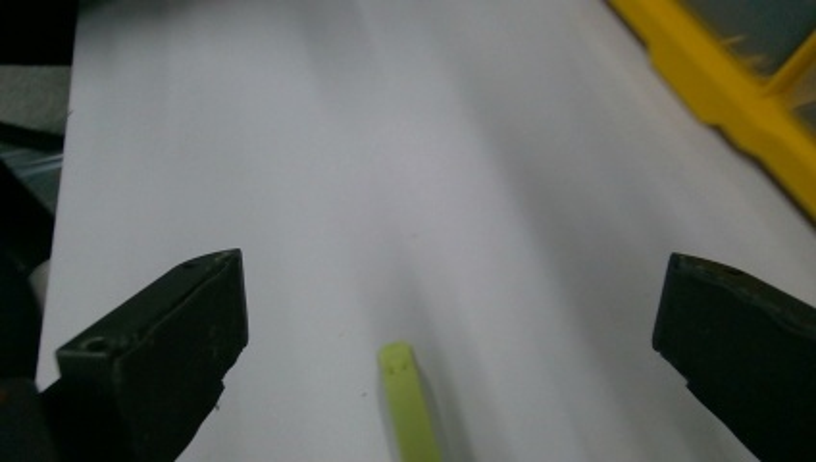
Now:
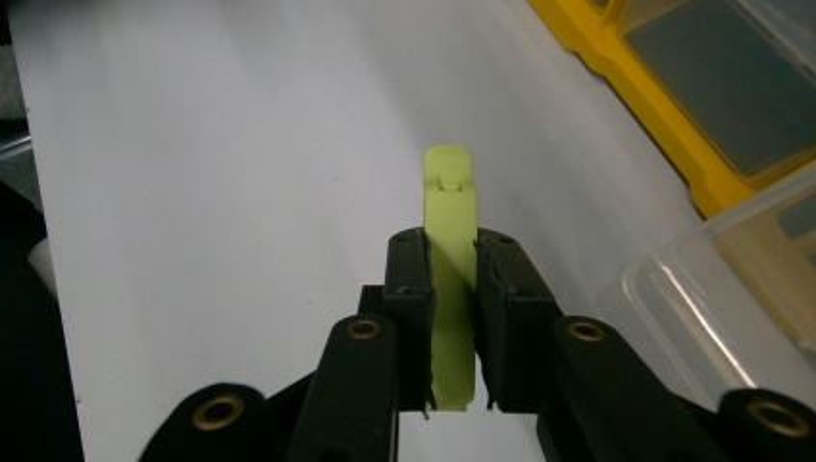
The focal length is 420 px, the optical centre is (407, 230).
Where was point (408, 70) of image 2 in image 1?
[510, 120]
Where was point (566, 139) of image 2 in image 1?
[707, 225]
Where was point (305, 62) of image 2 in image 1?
[389, 97]
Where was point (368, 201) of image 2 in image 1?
[453, 267]
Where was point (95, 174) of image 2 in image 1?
[126, 187]
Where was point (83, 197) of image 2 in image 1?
[106, 212]
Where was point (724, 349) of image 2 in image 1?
out of view
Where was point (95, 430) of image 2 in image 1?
out of view
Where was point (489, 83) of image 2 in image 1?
[608, 147]
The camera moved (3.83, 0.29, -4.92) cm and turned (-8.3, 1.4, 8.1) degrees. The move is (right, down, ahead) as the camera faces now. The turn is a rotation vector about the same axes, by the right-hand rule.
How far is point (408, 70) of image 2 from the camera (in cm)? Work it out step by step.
Same point in image 1: (510, 120)
Lens distortion: small
Corrected for the turn = (510, 120) rotated by (8.3, -1.4, -8.1) degrees = (483, 39)
Parallax in x = 483 − 408 = 75 px
Pixels from centre = 483 − 407 = 76 px
Depth = (focal length × move right − pixels from centre × move ahead) / parallax = (420 × 3.83 − 76 × (-4.92)) / 75 = (1608.6 − (-373.92)) / 75 = 1982.52 / 75 = 26.4 cm
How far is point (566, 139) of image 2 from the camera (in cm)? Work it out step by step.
Same point in image 1: (707, 225)
Lens distortion: small
Corrected for the turn = (707, 225) rotated by (8.3, -1.4, -8.1) degrees = (689, 122)
Parallax in x = 689 − 566 = 123 px
Pixels from centre = 689 − 407 = 282 px
Depth = (focal length × move right − pixels from centre × move ahead) / parallax = (420 × 3.83 − 282 × (-4.92)) / 123 = (1608.6 − (-1387.44)) / 123 = 2996.04 / 123 = 24.4 cm
